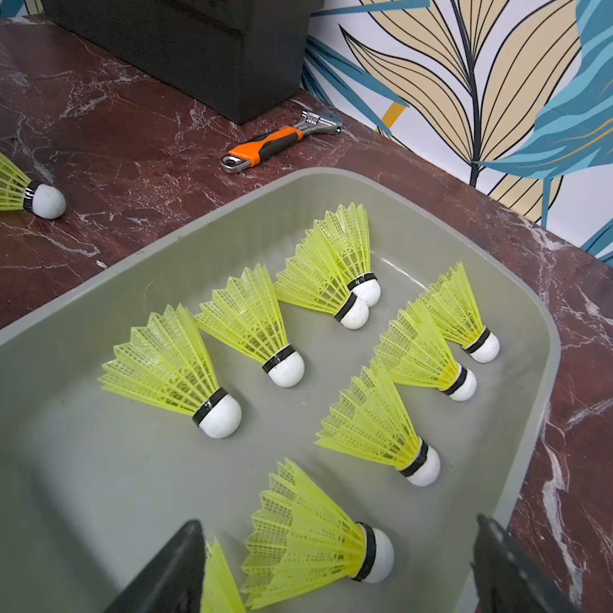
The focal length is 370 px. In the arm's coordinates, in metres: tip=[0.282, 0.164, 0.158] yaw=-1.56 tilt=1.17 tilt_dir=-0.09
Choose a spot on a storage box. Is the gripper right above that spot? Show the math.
Storage box: pixel (75, 487)
Where the gripper would land: (288, 592)
Error right in the image ≈ -0.122 m
Error up in the image ≈ 0.046 m
Image right, in the arm's axes = (cos(yaw), sin(yaw)) = (cos(-1.56), sin(-1.56)) = (0.011, -1.000)
Image up, in the arm's axes = (-sin(yaw), cos(yaw)) = (1.000, 0.011)
Move = error right * image right + error up * image up = -0.122 * (0.011, -1.000) + 0.046 * (1.000, 0.011) = (0.045, 0.123) m
Target = tip + move = (0.282, 0.164) + (0.045, 0.123) = (0.327, 0.287) m
Length of the move = sqrt(0.045^2 + 0.123^2) = 0.131 m
Lined up (within 0.02 m)? 0.131 >= 0.02, so no
